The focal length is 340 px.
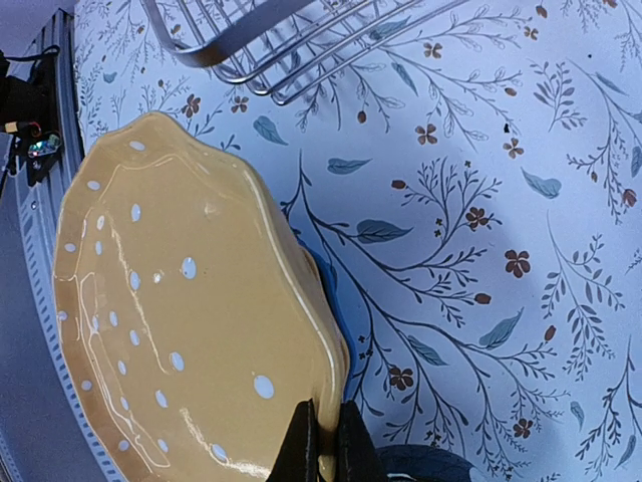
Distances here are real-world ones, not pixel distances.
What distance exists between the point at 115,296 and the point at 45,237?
0.814 feet

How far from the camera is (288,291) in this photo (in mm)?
87

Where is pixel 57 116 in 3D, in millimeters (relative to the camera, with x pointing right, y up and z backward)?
(-307, 141, -296)

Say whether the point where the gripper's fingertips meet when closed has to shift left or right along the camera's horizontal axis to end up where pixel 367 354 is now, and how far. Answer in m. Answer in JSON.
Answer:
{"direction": "right", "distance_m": 0.026}

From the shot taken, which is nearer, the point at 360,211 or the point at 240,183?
the point at 240,183

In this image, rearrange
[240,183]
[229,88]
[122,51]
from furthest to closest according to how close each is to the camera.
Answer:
[122,51] → [229,88] → [240,183]

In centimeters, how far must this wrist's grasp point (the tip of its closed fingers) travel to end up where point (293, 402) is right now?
1.3

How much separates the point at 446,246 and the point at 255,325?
0.12 meters

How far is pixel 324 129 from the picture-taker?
211 millimetres

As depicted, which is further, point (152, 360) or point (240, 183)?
point (152, 360)

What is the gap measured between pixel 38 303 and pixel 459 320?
41.4 cm

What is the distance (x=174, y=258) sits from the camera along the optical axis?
0.12 metres

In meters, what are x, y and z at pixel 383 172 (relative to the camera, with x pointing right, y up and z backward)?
(0.037, 0.040, -0.200)

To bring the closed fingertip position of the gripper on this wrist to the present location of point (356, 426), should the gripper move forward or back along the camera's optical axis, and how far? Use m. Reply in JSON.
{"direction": "back", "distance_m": 0.017}

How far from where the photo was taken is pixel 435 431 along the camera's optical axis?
18.0 centimetres

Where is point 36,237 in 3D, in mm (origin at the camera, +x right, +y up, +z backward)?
(-326, 2, -295)

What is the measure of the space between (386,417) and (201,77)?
28.1cm

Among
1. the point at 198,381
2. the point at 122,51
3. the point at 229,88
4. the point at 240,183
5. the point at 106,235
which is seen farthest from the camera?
the point at 122,51

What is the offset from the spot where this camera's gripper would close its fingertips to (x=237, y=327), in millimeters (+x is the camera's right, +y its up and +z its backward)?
(-30, 22, -17)

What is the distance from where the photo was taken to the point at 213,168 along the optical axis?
4.12 inches

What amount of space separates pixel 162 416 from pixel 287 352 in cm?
8.9

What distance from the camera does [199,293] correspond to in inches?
4.66

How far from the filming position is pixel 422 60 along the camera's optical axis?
19.7cm

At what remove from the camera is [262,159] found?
0.728 feet

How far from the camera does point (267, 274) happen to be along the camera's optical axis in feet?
0.34

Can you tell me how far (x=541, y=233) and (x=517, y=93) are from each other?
0.09m

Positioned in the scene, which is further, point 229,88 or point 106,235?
point 229,88
